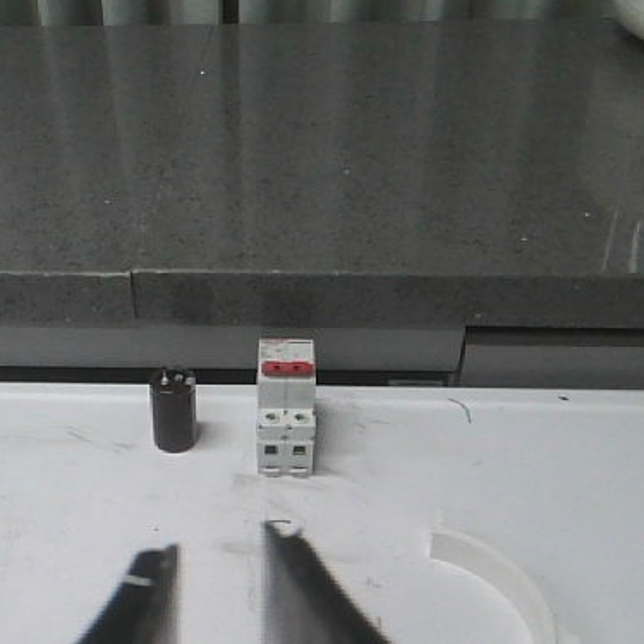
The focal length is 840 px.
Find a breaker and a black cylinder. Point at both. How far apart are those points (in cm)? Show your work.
Breaker: at (285, 361), depth ≈ 51.0 cm
Black cylinder: at (170, 383), depth ≈ 53.1 cm
Gap in the image plane ≈ 7.2 cm
Depth gap = 53.1 - 51.0 = 2.1 cm
Straight-line distance = sqrt(gap in the image plane^2 + depth gap^2) = sqrt(7.2^2 + 2.1^2) = 7.5 cm
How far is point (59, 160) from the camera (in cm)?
71.1
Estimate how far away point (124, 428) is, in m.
0.576
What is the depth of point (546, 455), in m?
0.538
